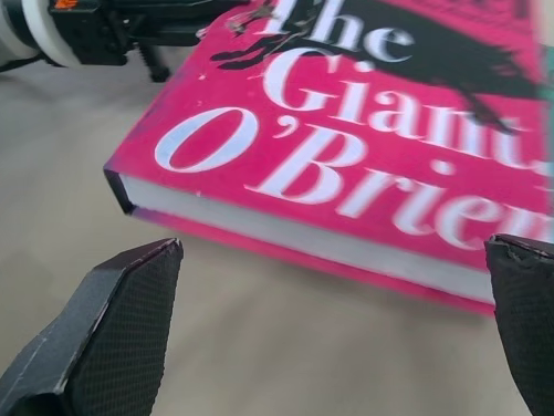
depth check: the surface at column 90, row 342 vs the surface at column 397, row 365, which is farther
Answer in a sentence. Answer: As for the surface at column 90, row 342 and the surface at column 397, row 365, the farther away is the surface at column 397, row 365.
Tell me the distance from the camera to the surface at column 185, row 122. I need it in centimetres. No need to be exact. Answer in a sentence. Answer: The distance between the lens and the surface at column 185, row 122 is 17 cm.
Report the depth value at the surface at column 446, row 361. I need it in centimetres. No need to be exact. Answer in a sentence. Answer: By my estimate, the surface at column 446, row 361 is 17 cm from the camera.
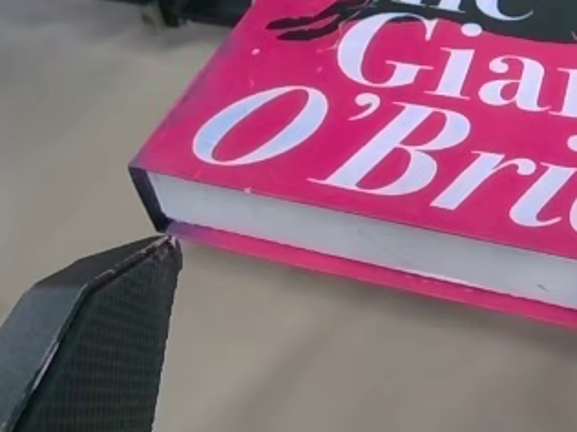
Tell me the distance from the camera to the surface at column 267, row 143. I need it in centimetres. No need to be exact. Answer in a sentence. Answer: The distance between the lens and the surface at column 267, row 143 is 20 cm.
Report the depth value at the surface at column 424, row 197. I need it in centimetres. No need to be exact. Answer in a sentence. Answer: By my estimate, the surface at column 424, row 197 is 18 cm from the camera.
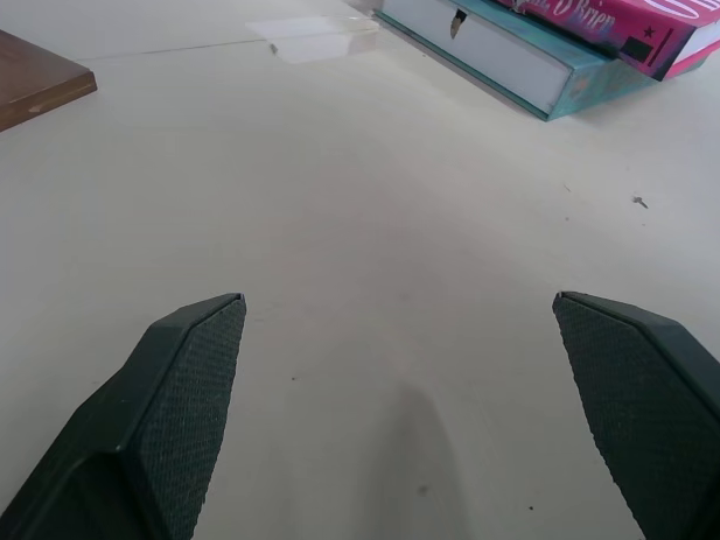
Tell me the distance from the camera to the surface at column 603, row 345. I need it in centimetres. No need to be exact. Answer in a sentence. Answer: The distance between the lens and the surface at column 603, row 345 is 8 cm.
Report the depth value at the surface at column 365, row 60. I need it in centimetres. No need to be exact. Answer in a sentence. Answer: By my estimate, the surface at column 365, row 60 is 27 cm from the camera.
